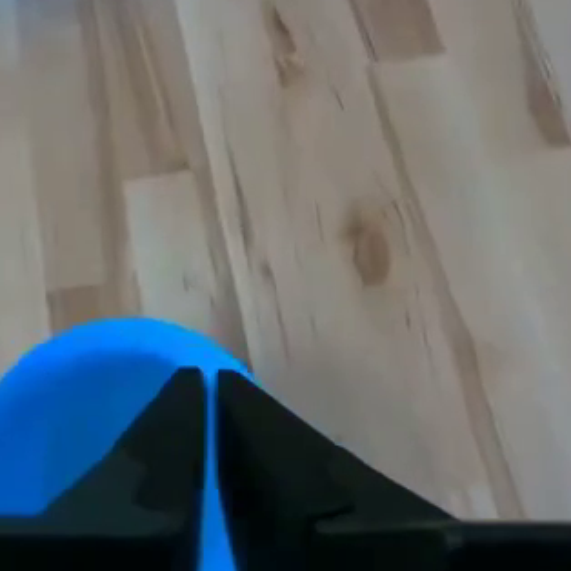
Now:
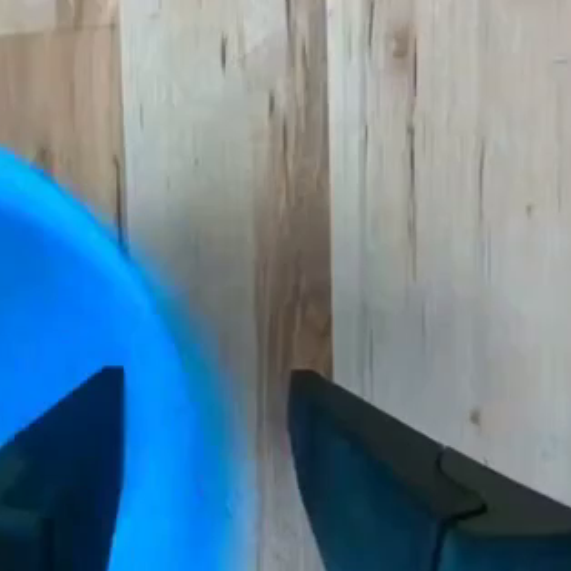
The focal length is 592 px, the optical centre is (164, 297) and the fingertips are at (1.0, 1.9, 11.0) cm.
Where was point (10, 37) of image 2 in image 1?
[84, 287]
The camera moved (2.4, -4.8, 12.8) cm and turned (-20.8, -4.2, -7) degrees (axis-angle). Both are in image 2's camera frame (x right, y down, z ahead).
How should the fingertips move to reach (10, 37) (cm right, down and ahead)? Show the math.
In image 1: (84, 287)
Lens distortion: small
Without the rotation = (84, 287) rotated by (20.8, 4.2, 7) degrees = (139, 54)
Disparity in x = 139 - 10 = 129 px
Pixels from centre = 139 - 164 = -25 px
Depth = (focal length * move right - pixels from centre * move ahead) / disparity = (592 * 2.4 - (-25) * 12.8) / 129 = (1420.8 - (-320)) / 129 = 1740.8 / 129 = 13.5 cm
Right of the camera = (x - centre x) * depth / focal length = (10 - 164) * 13.5 / 592 = -3.5 cm
Down from the camera = (y - centre y) * depth / focal length = (37 - 297) * 13.5 / 592 = -5.9 cm
From the fingertips = (right, down, depth) - fingertips = (-3.5, -5.9, 13.5) - (1.0, 1.9, 11.0) = (-4.5, -7.8, 2.5) cm
Would closing now pinch that exact spot? no
